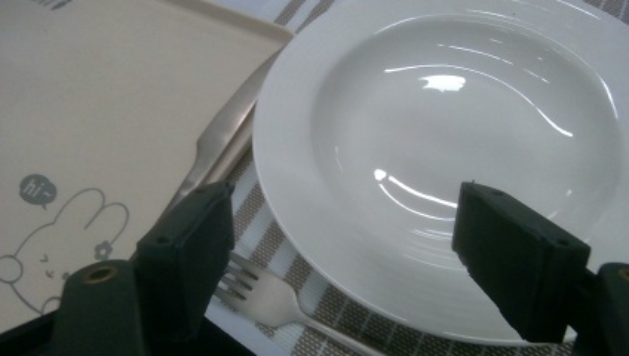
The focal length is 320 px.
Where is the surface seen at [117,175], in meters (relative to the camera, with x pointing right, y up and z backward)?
(-0.128, 0.001, -0.209)

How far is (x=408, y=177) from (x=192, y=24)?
0.714 ft

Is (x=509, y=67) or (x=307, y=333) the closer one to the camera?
(x=307, y=333)

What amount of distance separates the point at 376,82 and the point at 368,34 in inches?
1.17

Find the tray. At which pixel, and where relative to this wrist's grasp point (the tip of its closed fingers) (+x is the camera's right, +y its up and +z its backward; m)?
[128, 109], offset (-0.143, 0.056, -0.120)

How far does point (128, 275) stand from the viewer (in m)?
0.062

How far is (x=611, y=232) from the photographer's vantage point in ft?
0.448

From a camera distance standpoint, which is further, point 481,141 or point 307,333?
point 481,141

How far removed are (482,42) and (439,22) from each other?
30mm

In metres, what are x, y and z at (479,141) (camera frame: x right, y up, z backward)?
(0.096, 0.021, -0.186)

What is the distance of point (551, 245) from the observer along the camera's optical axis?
6.5cm

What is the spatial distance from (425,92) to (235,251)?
148 mm

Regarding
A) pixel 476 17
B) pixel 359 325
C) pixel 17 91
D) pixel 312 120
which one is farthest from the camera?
pixel 17 91

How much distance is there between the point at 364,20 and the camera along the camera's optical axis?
0.201 meters

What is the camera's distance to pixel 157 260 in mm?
64

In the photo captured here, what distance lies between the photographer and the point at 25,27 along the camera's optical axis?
0.286 meters

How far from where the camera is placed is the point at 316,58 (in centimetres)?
19.0

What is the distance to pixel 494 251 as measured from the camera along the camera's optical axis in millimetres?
81
